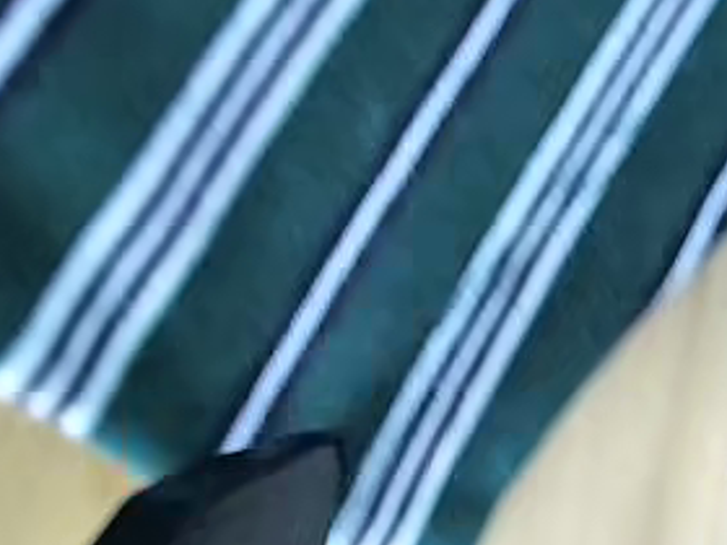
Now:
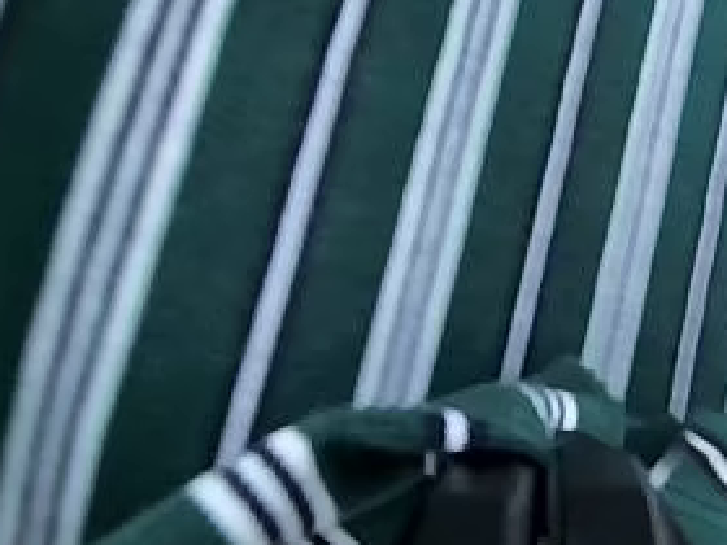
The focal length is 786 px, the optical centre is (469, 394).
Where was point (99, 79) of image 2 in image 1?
out of view
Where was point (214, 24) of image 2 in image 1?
out of view
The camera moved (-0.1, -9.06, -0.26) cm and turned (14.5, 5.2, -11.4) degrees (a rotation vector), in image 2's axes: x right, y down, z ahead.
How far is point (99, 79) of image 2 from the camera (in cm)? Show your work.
In image 1: out of view, so can't triangulate
Depth: about 10.3 cm
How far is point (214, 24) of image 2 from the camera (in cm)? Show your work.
In image 1: out of view, so can't triangulate
Depth: about 10.9 cm
